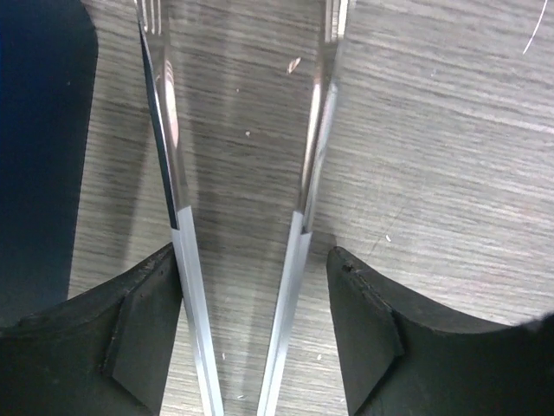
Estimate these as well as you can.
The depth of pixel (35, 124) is 98 millimetres.
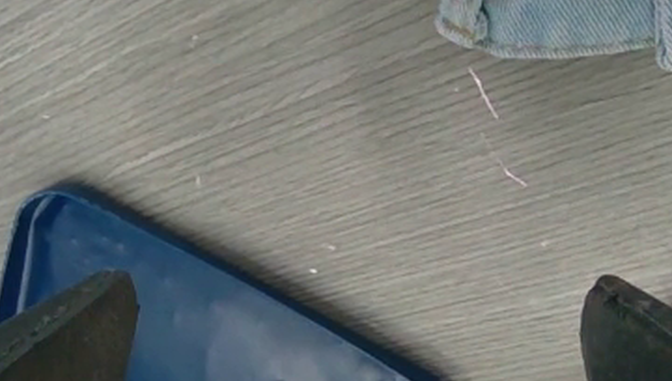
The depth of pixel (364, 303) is 272 millimetres.
